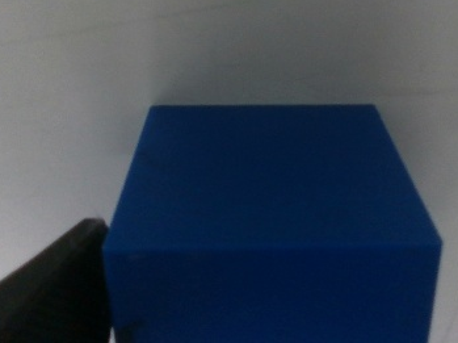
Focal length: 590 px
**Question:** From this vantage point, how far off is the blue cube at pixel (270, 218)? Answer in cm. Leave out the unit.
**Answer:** 10.2

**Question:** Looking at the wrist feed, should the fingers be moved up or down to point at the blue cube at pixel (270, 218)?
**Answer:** up

